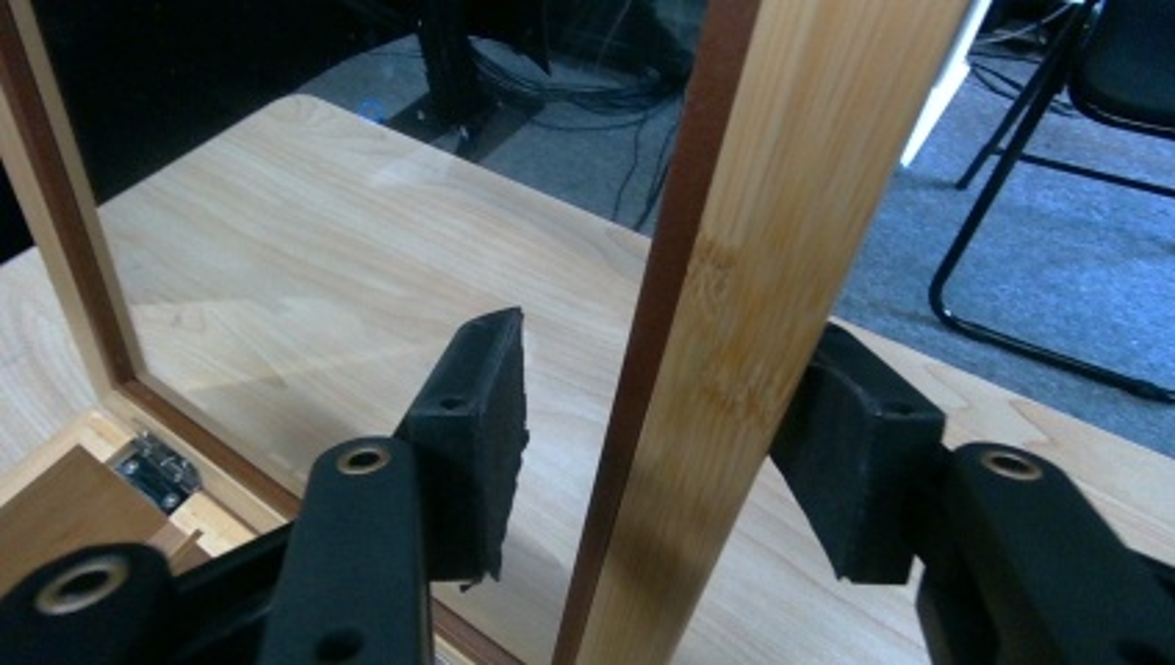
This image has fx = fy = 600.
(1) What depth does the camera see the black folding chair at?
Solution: That's 73.7 cm.
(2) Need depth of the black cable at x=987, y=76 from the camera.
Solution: 148.2 cm or so.
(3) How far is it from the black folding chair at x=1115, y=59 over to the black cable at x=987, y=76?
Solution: 87.6 cm
